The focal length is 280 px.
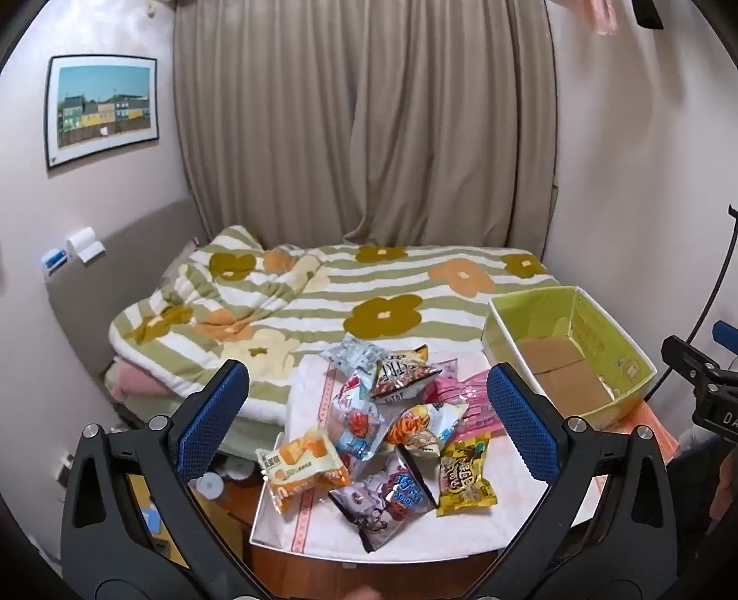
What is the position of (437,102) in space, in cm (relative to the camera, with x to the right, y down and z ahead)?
(35.2, -94.5, 122.8)

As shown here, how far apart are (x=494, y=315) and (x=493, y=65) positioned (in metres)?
1.381

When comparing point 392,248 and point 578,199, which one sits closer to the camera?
point 578,199

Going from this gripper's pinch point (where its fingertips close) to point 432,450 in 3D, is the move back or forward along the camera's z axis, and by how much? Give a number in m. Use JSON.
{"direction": "forward", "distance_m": 0.188}

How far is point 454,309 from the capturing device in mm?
1006

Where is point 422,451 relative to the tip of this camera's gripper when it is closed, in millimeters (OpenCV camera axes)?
(70, 187, 195)

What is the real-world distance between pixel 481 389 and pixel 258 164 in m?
1.610

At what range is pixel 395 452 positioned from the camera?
33.5 cm

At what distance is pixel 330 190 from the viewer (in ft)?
5.025

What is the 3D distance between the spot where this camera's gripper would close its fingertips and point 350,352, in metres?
0.407

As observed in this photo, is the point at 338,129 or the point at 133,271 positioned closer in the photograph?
the point at 133,271

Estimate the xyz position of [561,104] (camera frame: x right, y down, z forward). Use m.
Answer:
(1.027, -0.964, 1.032)

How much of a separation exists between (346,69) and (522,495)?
173.4 centimetres

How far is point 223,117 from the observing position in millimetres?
1329

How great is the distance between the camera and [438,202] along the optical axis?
4.822 feet

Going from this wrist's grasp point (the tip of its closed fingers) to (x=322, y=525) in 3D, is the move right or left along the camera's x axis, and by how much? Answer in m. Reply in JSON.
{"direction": "left", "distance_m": 0.068}

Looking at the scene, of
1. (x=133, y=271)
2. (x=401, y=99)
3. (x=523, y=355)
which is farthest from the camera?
(x=401, y=99)

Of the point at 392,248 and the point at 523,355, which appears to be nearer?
the point at 523,355

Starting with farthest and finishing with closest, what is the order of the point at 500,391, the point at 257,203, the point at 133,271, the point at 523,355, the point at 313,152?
the point at 257,203 > the point at 313,152 > the point at 133,271 > the point at 523,355 > the point at 500,391

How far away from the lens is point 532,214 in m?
1.420

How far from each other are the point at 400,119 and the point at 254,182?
90.9cm

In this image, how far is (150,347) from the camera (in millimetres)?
707

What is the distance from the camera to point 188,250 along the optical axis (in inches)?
55.00

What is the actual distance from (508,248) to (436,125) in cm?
81.3

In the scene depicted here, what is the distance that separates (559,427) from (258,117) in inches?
69.40

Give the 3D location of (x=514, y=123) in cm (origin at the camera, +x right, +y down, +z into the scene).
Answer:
(76.7, -85.5, 119.1)

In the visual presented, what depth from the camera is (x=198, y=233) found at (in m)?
1.528
